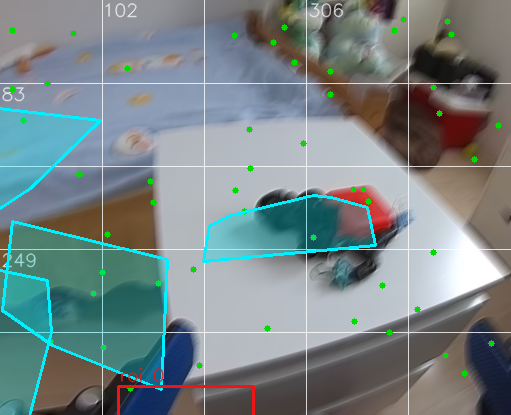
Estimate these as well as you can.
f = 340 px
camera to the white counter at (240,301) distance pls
roughly 27.4 cm
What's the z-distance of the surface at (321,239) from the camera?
roughly 29.8 cm
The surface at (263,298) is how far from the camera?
roughly 27.6 cm
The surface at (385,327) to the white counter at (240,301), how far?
roughly 12.4 cm
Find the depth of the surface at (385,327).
roughly 25.4 cm
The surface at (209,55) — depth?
roughly 117.0 cm
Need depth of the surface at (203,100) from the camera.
roughly 79.1 cm
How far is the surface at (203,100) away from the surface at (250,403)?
roughly 68.3 cm
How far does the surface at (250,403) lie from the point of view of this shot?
roughly 28.6 cm
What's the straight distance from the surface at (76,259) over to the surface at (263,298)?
roughly 48.7 cm
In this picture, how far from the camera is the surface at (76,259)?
roughly 59.8 cm
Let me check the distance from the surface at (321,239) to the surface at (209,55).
roughly 108.4 cm
